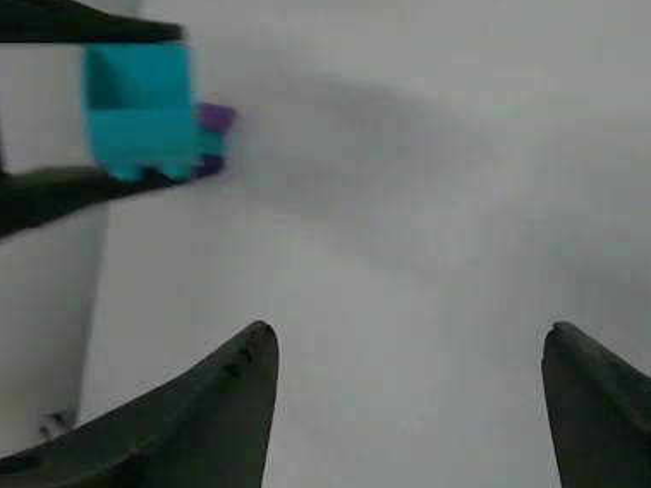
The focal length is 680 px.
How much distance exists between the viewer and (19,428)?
835 millimetres

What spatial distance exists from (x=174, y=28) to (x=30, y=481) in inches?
7.50

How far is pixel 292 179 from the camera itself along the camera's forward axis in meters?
0.520

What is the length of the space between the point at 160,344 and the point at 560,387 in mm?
559

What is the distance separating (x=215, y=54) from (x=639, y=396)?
0.553 meters

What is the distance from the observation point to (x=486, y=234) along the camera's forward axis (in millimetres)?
393

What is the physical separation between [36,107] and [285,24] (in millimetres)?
342

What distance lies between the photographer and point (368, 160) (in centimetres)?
46.4

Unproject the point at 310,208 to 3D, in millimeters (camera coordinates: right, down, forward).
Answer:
(-10, -26, 506)

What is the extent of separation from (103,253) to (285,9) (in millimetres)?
340

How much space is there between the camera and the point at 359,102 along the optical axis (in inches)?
18.53

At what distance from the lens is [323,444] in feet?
1.610

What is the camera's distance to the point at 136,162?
22.2 cm

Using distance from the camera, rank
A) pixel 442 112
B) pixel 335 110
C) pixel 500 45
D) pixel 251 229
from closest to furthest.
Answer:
1. pixel 500 45
2. pixel 442 112
3. pixel 335 110
4. pixel 251 229

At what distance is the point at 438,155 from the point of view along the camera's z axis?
0.420 meters

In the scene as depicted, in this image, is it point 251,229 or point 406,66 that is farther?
point 251,229

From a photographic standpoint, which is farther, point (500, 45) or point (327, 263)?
point (327, 263)

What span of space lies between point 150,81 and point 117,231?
523mm

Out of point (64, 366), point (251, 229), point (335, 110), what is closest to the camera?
point (335, 110)

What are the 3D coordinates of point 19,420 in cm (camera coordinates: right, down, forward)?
(-34.9, 20.3, 83.1)

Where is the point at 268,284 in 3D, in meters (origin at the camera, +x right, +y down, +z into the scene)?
(-0.043, 0.031, 0.538)

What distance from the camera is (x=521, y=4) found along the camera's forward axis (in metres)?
0.379

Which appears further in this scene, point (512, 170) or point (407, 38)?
point (407, 38)
